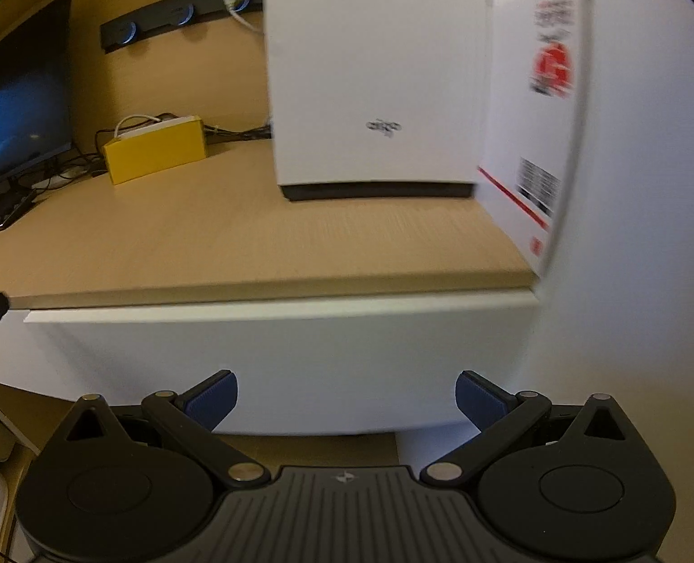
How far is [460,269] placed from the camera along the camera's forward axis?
0.254 meters

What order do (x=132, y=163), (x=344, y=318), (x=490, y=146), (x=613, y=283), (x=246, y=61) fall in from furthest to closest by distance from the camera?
(x=246, y=61)
(x=132, y=163)
(x=490, y=146)
(x=344, y=318)
(x=613, y=283)

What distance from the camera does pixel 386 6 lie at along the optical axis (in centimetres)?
24.2

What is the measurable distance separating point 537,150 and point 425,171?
13.3 cm

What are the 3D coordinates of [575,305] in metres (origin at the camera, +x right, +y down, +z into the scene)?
(0.168, 0.017, 0.205)

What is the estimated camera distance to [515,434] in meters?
0.065

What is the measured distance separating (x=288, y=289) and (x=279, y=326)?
0.098 ft

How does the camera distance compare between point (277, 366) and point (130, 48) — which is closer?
point (277, 366)

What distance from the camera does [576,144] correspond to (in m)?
0.177

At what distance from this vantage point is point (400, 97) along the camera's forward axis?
0.296 metres

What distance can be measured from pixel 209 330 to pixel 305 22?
296 mm

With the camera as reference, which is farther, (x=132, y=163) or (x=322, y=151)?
(x=132, y=163)

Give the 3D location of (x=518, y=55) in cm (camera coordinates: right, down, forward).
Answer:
(15.3, -20.2, 22.0)

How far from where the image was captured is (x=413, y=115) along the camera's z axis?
0.306m

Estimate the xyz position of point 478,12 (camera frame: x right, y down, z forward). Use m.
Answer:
(0.135, -0.277, 0.242)

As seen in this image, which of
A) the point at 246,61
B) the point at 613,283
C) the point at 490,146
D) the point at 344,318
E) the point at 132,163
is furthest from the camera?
the point at 246,61

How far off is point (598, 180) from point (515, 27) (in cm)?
16.9

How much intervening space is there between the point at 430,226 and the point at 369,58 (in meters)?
0.177

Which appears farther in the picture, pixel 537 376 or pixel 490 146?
pixel 490 146

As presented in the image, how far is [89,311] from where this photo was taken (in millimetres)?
247

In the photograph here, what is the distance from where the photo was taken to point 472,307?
10.10 inches

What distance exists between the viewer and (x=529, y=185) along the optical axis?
24.4cm

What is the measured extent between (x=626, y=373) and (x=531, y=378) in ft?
0.424
